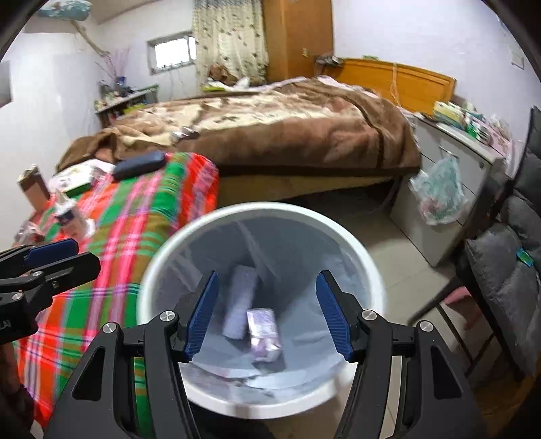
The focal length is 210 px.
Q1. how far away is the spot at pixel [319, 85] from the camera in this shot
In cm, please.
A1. 134.1 cm

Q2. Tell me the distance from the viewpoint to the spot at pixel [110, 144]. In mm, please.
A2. 712 mm

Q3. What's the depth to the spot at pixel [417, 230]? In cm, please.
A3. 76.7 cm

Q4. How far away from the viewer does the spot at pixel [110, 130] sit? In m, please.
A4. 0.780 m

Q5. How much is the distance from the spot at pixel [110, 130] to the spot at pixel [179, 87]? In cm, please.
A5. 180.8 cm

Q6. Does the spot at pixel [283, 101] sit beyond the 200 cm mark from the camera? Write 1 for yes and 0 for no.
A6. 0

